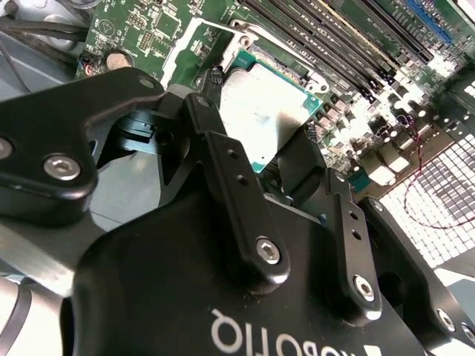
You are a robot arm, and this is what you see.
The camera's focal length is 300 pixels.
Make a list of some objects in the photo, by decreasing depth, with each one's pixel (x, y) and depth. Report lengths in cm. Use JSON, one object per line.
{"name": "green computer motherboard", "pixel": [347, 58], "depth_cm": 24.1}
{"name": "black memory slot", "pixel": [410, 38], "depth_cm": 23.0}
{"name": "blue memory slot", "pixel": [434, 29], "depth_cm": 22.4}
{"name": "black memory slot", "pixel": [312, 12], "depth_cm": 21.9}

